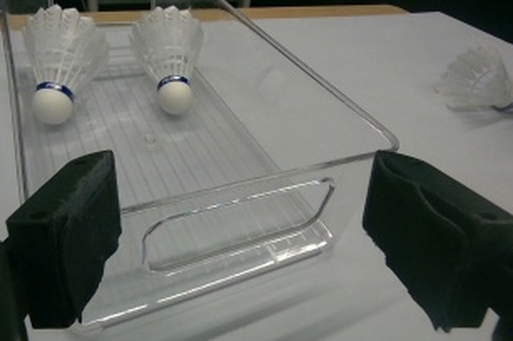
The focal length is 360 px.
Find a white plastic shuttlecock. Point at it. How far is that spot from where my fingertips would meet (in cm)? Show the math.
Where the fingertips would meet: at (249, 195), depth ≈ 11.2 cm
White plastic shuttlecock: at (66, 42), depth ≈ 25.6 cm
Forward = object depth - fingertip depth = 25.6 - 11.2 = 14.4 cm
Right of the fingertips ≈ -11.7 cm
Down from the fingertips ≈ -10.6 cm
Distance = sqrt(forward^2 + right^2 + down^2) = sqrt(14.4^2 + (-11.7)^2 + (-10.6)^2) = 21.4 cm
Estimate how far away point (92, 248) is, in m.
0.083
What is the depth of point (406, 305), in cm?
19.4
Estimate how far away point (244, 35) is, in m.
0.260
